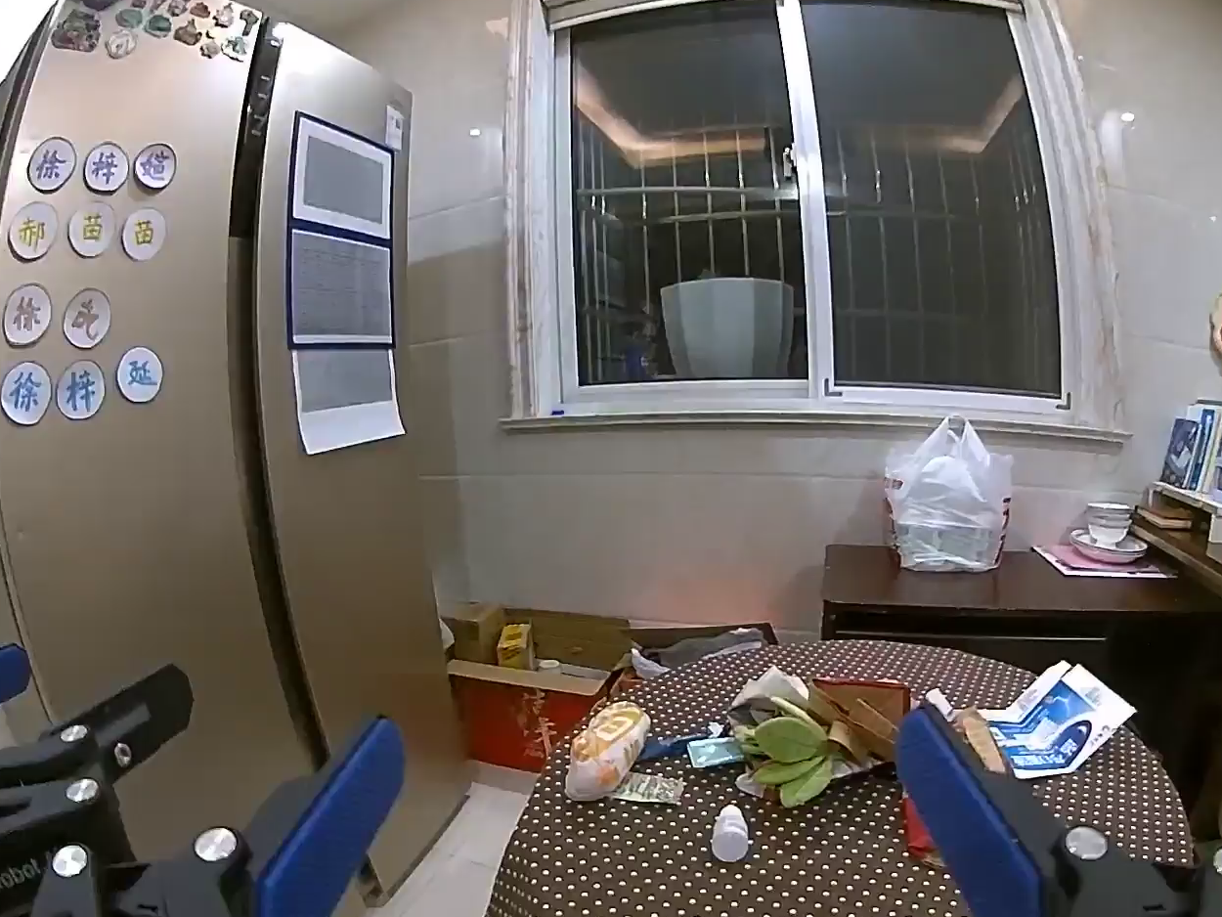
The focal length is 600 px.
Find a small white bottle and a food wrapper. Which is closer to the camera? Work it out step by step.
Small white bottle: at (731, 838), depth ≈ 36.0 cm
Food wrapper: at (606, 745), depth ≈ 44.2 cm
Compare the depths: 36.0 < 44.2
Closer: small white bottle
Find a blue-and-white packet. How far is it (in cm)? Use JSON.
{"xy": [1069, 714], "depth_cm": 44.1}
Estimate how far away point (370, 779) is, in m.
0.092
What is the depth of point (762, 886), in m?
0.338
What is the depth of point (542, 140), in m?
1.386
